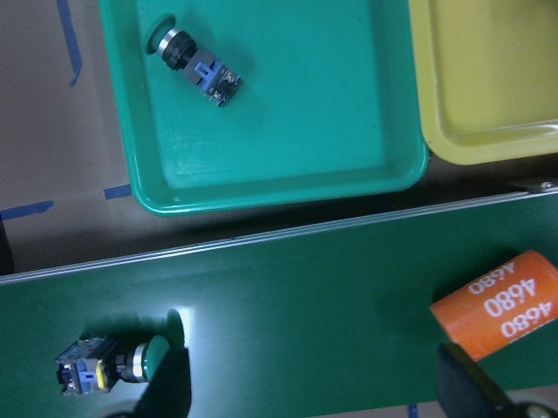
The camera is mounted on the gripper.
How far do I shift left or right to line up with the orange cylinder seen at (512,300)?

Right 13.2 cm.

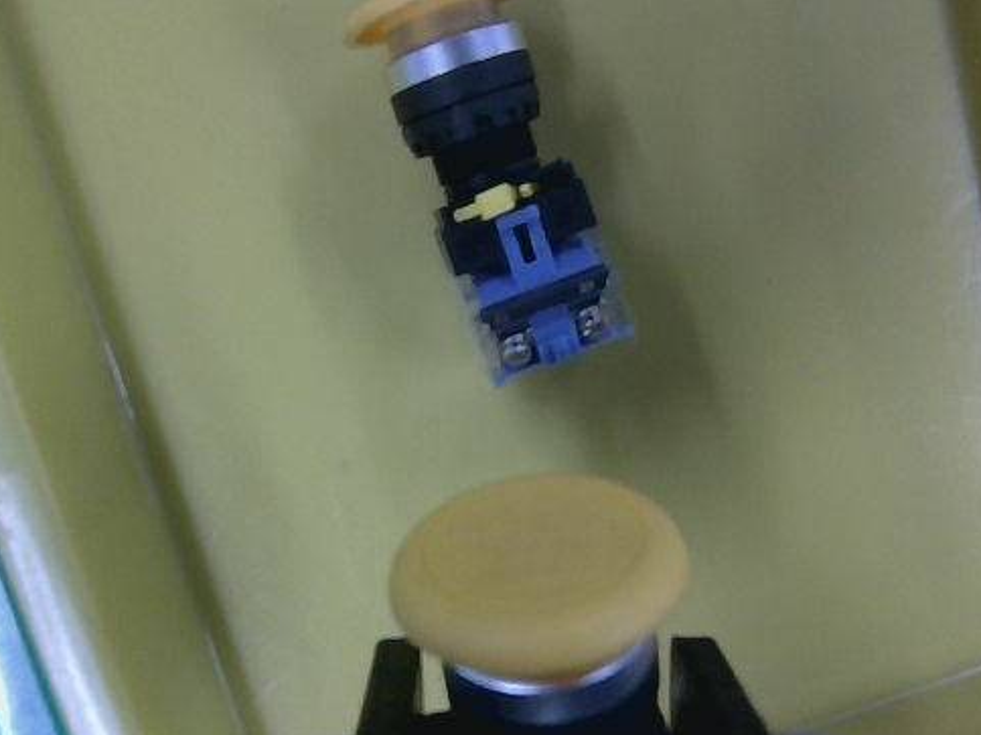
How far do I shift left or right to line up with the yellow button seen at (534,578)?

Left 0.3 cm.

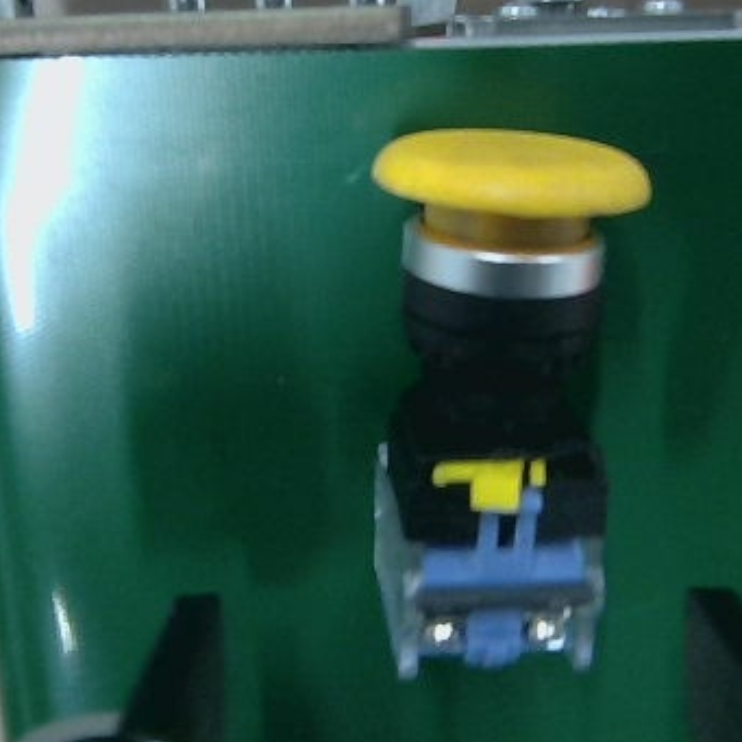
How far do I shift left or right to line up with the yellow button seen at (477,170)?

Right 0.3 cm.

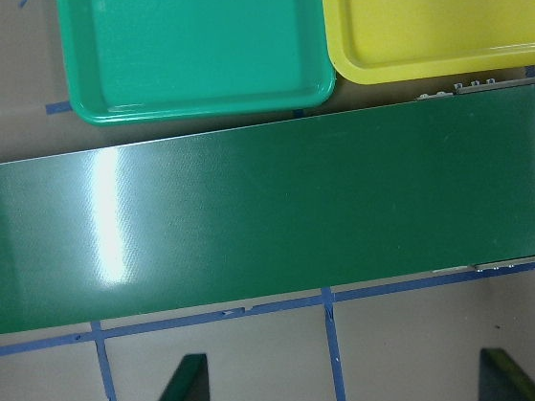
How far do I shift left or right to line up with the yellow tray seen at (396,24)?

Right 7.5 cm.

